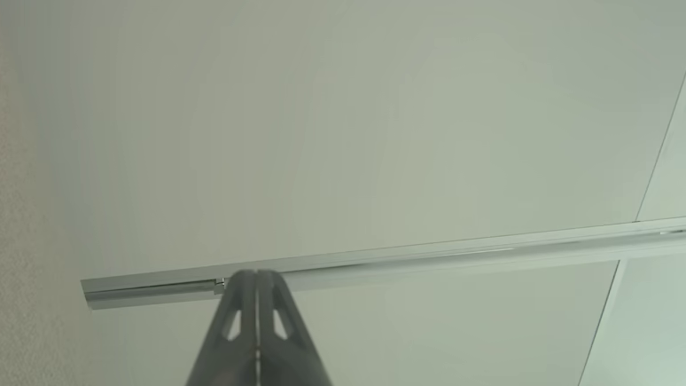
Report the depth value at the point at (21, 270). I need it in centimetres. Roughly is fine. 25
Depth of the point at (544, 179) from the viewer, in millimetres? 688
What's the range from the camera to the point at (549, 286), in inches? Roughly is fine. 30
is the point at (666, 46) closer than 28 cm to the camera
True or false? False
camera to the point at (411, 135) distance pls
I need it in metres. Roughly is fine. 0.61
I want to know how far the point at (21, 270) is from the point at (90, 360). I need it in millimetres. 140
